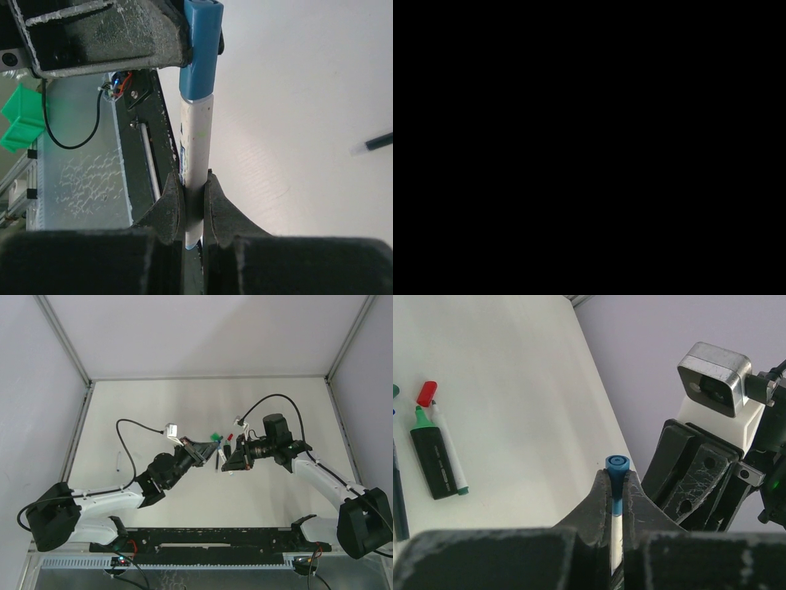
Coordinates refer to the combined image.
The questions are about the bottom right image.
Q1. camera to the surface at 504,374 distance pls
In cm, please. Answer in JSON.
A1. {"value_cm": 45.5}

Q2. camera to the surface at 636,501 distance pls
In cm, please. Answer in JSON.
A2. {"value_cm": 10.0}

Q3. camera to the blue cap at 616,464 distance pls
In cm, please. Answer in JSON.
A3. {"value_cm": 13.7}

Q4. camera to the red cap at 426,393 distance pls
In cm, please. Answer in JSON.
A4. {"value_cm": 33.1}

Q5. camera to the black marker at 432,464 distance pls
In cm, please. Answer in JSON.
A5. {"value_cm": 30.0}

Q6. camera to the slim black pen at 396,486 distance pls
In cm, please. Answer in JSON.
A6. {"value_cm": 27.3}

